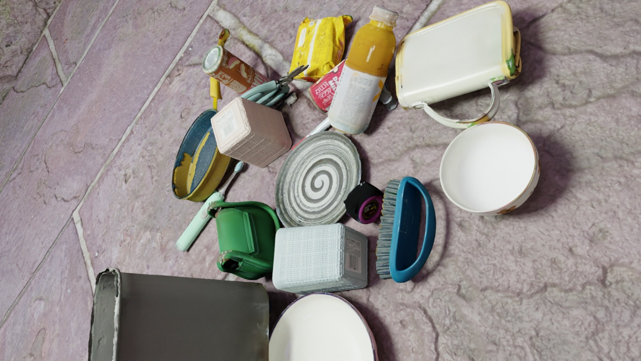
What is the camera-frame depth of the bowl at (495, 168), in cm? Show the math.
Edges: (439, 169), (540, 169)
Real span parallel to the image plane ≈ 12.1 cm
Span in pixels = 540 - 439 = 101 px
Focal length ≈ 460 px
Distance from the camera = focal length * real span / span in pixels = 460 * 12.1 / 101 = 55.1 cm
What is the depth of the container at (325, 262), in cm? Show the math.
Edges: (273, 259), (367, 259)
Real span parallel to the image plane ≈ 13.5 cm
Span in pixels = 367 - 273 = 94 px
Distance from the camera = focal length * real span / span in pixels = 460 * 13.5 / 94 = 66.1 cm
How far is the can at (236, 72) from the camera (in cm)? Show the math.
Edges: (206, 53), (255, 87)
Real span parallel to the image plane ≈ 11.4 cm
Span in pixels = sqrt((255 - 206)^2 + (87 - 53)^2) = 60 px
Distance from the camera = focal length * real span / span in pixels = 460 * 11.4 / 60 = 87.4 cm
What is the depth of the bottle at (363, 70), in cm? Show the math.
Edges: (385, 8), (342, 133)
Real span parallel to the image plane ≈ 20.0 cm
Span in pixels = sqrt((385 - 342)^2 + (133 - 8)^2) = 132 px
Distance from the camera = focal length * real span / span in pixels = 460 * 20.0 / 132 = 69.7 cm
